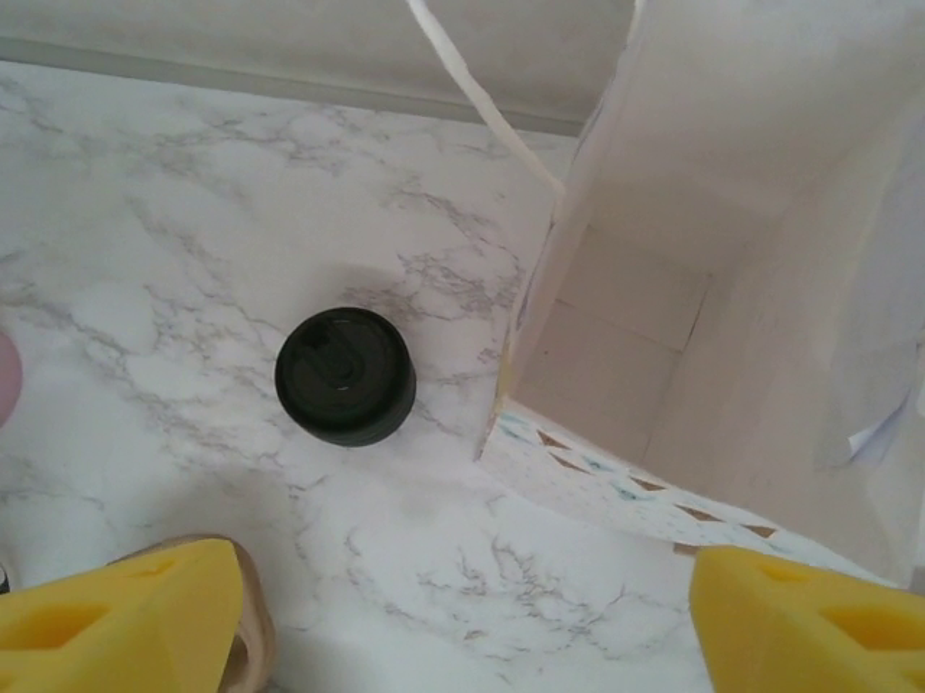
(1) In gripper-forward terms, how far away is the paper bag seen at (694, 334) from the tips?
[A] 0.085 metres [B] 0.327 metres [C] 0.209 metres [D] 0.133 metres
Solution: B
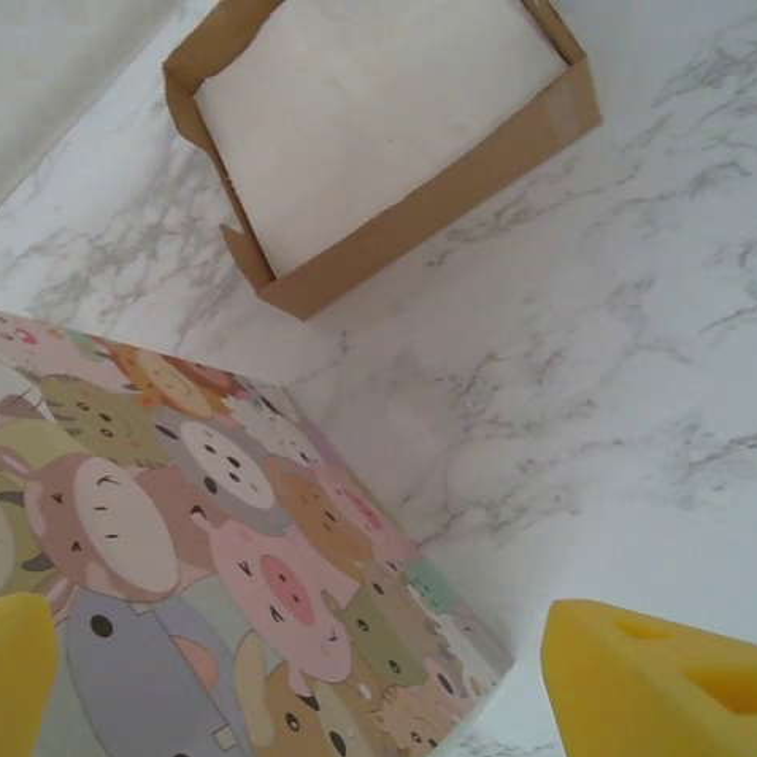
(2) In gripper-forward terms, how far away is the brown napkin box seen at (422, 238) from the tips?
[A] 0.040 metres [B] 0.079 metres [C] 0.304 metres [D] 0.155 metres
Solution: C
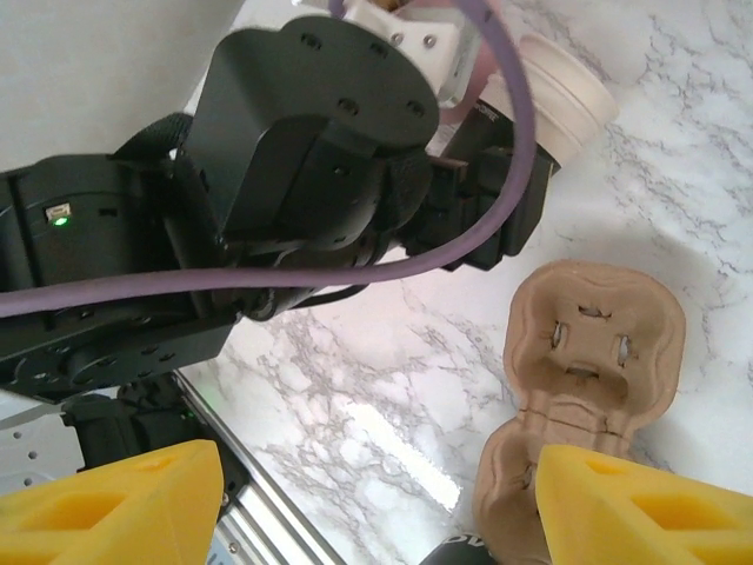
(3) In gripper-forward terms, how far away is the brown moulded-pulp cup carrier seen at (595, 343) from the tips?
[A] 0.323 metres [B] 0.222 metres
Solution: B
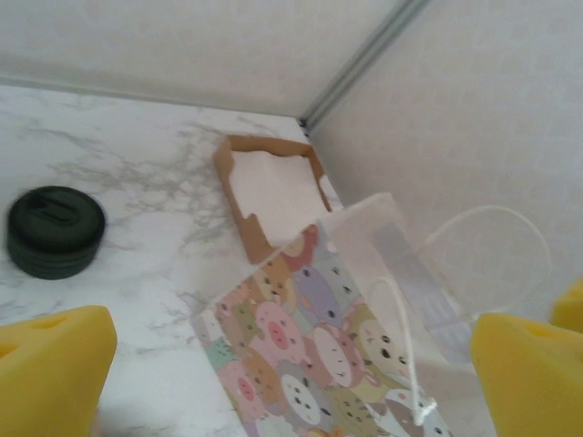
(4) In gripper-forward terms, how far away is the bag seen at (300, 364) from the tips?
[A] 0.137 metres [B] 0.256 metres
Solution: A
